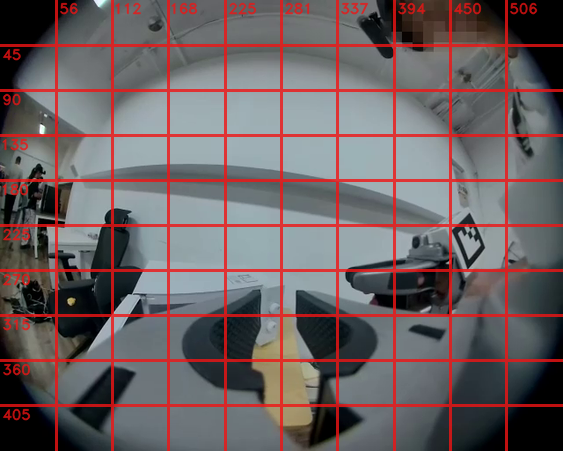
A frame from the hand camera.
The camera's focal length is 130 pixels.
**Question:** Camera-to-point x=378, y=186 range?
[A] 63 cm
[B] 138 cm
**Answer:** A

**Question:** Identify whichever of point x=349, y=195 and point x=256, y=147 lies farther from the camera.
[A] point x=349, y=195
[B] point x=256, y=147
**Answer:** A

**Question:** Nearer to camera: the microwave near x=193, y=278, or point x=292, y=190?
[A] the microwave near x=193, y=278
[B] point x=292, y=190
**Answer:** A

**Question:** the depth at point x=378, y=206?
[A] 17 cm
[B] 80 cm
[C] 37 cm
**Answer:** B

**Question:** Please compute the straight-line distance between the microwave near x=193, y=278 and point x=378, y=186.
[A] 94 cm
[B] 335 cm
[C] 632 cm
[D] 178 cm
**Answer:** A

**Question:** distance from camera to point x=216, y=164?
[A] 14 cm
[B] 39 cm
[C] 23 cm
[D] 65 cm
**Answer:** D

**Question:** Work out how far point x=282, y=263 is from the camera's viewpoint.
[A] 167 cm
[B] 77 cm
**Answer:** B

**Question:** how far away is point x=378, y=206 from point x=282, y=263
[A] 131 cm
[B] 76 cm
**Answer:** B

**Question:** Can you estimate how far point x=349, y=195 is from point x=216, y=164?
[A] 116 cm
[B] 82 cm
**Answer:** B

